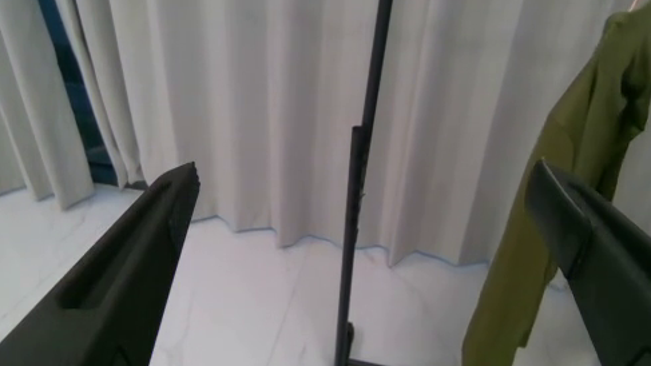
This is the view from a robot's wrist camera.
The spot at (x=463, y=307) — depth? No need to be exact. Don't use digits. Five feet
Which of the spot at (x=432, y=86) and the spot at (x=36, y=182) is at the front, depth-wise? The spot at (x=432, y=86)
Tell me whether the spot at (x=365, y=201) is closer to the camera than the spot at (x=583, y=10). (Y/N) N
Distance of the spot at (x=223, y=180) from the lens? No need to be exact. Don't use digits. Five feet
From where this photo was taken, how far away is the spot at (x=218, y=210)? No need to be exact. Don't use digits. Six feet
